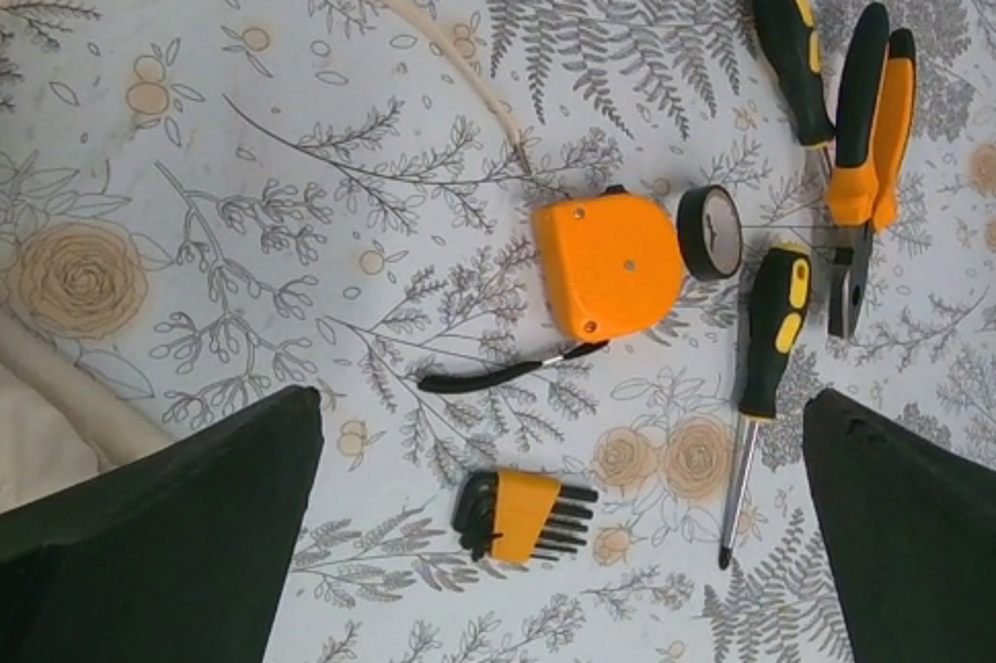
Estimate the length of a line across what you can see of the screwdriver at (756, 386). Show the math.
Actual span ≈ 14.1 cm
Endpoints: (721, 531), (792, 244)
Span in pixels = √((792 − 721)² + (531 − 244)²) = 296 px
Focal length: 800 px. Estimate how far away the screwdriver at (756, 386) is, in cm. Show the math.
Distance = focal length × actual span ÷ span in pixels = 800 × 14.1 ÷ 296 = 38.1 cm
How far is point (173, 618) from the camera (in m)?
0.094
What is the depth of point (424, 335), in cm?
31.4
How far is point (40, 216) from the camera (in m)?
0.256
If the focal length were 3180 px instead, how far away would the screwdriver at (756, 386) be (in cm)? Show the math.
Distance = focal length × actual span ÷ span in pixels = 3180 × 14.1 ÷ 296 = 151.5 cm
